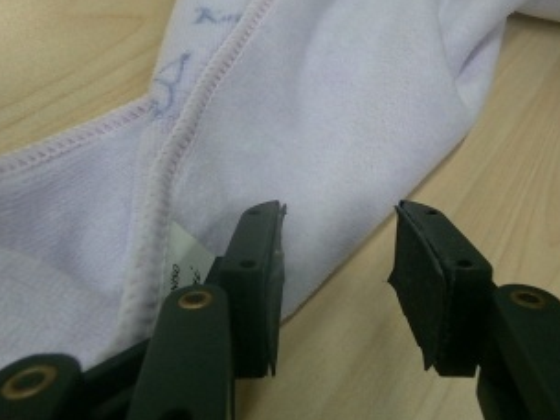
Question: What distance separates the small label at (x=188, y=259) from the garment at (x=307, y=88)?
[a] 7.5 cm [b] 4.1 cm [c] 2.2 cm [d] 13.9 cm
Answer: a

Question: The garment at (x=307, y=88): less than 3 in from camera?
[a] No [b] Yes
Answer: a

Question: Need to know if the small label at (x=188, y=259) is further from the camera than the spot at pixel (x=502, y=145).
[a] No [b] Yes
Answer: a

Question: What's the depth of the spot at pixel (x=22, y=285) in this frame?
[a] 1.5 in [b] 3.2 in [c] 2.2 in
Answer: b

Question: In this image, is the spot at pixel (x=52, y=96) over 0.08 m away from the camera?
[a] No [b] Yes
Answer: b

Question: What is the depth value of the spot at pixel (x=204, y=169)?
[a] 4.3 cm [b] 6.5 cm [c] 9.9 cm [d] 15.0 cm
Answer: c

